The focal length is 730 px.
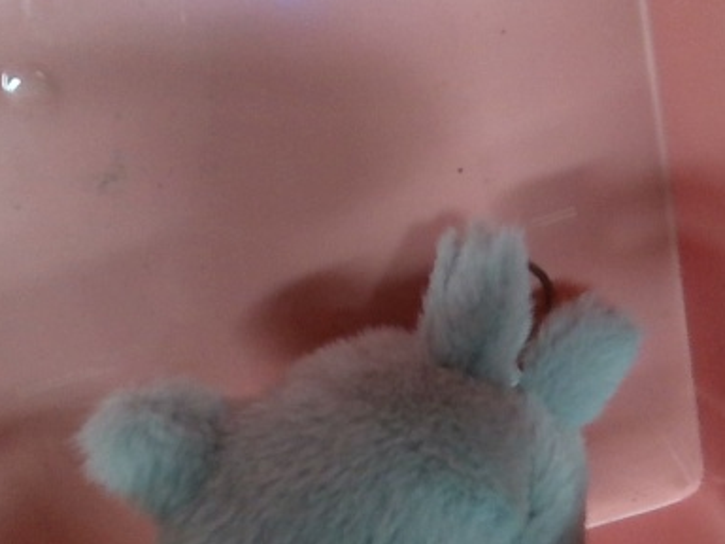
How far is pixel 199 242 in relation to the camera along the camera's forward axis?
5.96 inches

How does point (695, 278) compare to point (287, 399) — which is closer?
point (287, 399)

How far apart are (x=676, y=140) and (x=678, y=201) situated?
0.046 ft

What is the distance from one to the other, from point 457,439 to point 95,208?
8.4cm

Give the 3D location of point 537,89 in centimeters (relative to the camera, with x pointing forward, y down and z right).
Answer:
(13.9, -3.5, 3.3)

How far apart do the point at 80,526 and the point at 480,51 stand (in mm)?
149

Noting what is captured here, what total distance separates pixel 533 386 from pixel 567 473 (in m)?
0.017

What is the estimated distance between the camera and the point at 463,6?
0.434ft

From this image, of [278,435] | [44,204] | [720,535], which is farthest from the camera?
[720,535]

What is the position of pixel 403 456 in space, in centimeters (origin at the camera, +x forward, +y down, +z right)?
(11.7, 3.0, 0.7)

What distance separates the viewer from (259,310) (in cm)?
15.9

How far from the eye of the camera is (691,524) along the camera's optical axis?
183 mm

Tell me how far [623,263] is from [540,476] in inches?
2.21

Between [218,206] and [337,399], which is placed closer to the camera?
[337,399]

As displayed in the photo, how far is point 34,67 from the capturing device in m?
0.136

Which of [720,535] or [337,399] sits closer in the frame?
[337,399]

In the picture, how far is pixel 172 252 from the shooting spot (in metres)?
0.152

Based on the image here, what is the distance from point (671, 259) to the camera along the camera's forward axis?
6.14 inches

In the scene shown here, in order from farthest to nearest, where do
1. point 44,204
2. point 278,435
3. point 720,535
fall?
point 720,535
point 44,204
point 278,435

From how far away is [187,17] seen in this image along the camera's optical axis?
132mm

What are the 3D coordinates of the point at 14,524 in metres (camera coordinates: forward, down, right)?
(0.185, 0.063, -0.087)

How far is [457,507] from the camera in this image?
0.115m

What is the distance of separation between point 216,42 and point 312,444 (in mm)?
73
